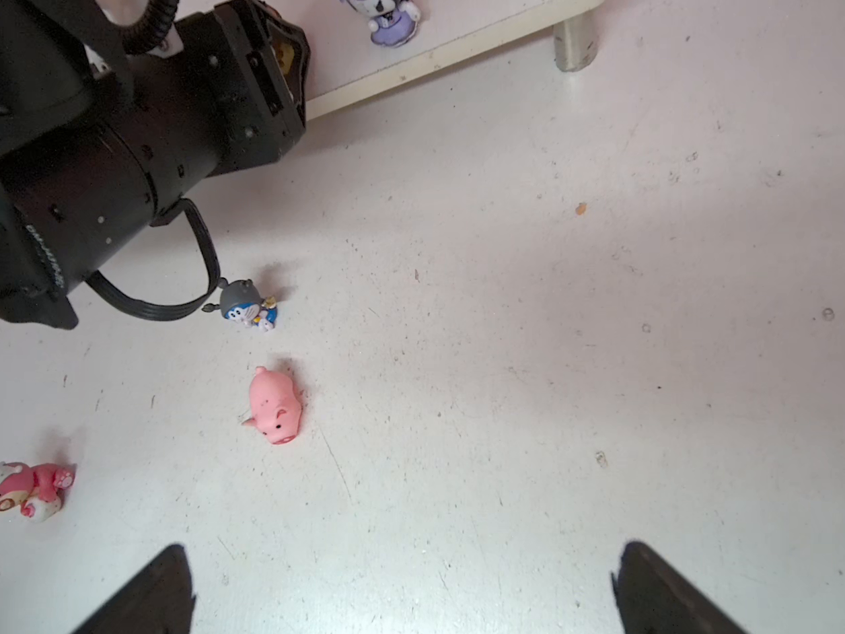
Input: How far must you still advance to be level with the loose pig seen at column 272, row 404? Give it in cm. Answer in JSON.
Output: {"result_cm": 18.5}
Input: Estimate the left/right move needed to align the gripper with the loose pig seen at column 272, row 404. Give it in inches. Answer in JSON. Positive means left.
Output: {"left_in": 3.5}
